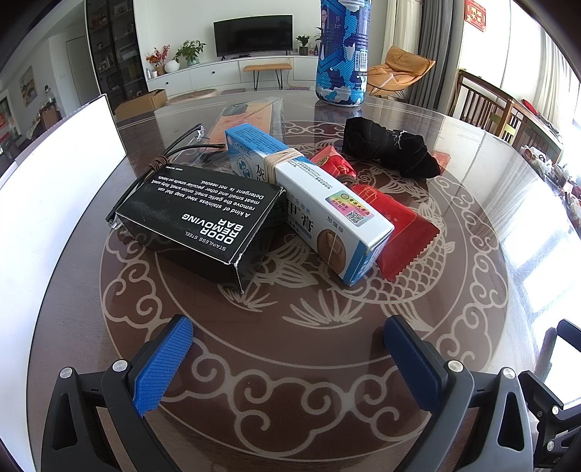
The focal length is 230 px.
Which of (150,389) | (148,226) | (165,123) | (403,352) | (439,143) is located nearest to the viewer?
(150,389)

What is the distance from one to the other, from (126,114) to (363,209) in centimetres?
317.6

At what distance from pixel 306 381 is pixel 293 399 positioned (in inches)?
0.46

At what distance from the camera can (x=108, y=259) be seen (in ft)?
0.462

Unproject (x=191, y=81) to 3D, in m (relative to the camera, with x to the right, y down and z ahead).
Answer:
(-1.175, -1.912, 2.094)

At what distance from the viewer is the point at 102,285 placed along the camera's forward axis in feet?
0.412

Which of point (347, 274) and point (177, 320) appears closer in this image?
point (177, 320)

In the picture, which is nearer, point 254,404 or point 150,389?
point 150,389

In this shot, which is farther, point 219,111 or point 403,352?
point 219,111

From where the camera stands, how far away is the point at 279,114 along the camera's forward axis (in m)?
0.285

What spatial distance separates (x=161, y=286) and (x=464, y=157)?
41.9cm

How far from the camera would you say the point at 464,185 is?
21.3 cm

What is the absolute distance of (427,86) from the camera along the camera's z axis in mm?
1812

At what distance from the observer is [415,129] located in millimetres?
309

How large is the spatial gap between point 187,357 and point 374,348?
103 millimetres

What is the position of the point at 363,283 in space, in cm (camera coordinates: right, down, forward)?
(4.5, 2.9, 13.3)

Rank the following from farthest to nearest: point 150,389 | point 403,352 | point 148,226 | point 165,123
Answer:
1. point 165,123
2. point 148,226
3. point 403,352
4. point 150,389

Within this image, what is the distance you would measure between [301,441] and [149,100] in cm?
299.7

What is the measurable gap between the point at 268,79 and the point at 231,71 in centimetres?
44.5

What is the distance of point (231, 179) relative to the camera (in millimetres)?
139

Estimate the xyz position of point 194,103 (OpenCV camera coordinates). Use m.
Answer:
(-0.196, -0.280, 0.386)

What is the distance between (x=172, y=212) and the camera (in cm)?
12.1

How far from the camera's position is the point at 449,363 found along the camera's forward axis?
0.060 meters
